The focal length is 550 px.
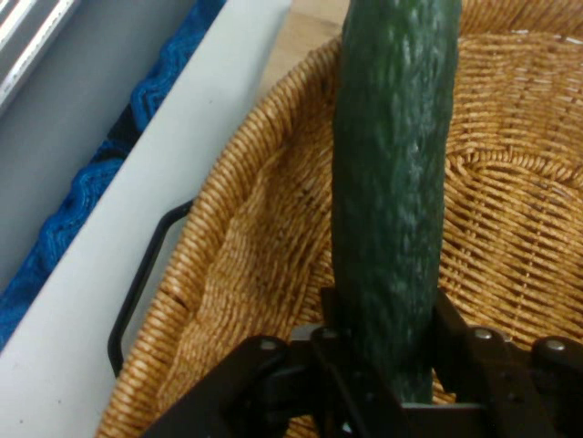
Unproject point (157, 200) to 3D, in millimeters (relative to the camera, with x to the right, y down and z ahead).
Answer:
(-73, -10, 300)

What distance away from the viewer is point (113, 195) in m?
0.297

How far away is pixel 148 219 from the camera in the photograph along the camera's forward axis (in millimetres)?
297

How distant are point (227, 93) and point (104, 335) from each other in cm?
14.6

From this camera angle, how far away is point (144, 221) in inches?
11.69

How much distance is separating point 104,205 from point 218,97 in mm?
87

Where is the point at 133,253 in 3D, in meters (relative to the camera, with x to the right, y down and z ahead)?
(-0.084, 0.019, 0.293)

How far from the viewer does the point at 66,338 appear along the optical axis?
281mm

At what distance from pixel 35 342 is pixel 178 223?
0.304 feet

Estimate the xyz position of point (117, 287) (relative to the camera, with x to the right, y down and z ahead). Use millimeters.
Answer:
(-91, 36, 289)

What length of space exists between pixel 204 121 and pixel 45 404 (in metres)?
0.166

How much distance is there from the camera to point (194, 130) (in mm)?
308

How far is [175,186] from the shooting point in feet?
0.988

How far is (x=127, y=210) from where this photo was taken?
0.972 ft

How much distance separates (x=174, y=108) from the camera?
31.1 centimetres

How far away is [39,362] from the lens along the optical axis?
278 millimetres
